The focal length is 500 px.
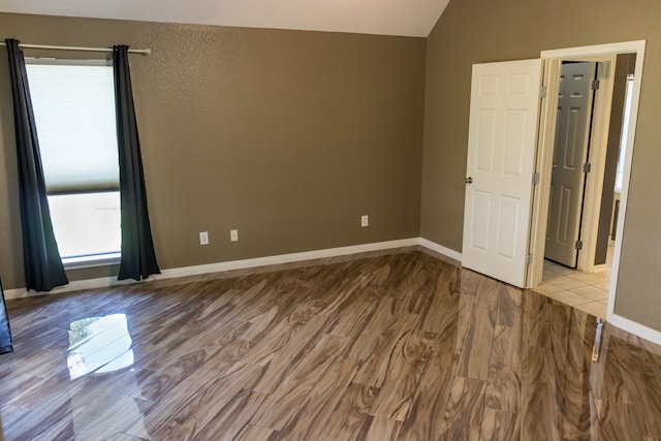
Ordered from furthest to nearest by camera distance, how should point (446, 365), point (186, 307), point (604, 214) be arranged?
point (604, 214) > point (186, 307) > point (446, 365)

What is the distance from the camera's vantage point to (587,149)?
15.0 ft

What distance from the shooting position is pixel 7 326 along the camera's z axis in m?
3.27

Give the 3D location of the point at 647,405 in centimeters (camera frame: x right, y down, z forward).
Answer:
(168, 98, 263)

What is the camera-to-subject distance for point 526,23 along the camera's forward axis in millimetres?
4035

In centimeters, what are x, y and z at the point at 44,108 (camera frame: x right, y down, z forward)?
(-229, -89, 397)

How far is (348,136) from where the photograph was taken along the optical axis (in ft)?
16.6

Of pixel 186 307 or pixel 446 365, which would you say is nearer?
pixel 446 365

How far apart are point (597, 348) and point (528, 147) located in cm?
168

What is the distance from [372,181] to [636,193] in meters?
2.55

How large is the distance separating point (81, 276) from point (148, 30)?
2.18 meters

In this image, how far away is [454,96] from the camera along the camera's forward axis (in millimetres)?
4906

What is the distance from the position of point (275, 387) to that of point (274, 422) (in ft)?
1.05

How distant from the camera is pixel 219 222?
471 cm

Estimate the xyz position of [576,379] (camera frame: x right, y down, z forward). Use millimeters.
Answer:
(1430, 923, 2879)

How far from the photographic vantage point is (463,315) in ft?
12.4

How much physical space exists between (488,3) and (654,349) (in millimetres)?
3076

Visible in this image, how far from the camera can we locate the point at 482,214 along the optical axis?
15.3 feet

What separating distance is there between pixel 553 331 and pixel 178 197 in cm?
327

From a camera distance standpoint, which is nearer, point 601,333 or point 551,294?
point 601,333

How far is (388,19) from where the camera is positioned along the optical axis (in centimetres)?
477

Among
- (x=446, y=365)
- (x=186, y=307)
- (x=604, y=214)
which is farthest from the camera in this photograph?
(x=604, y=214)
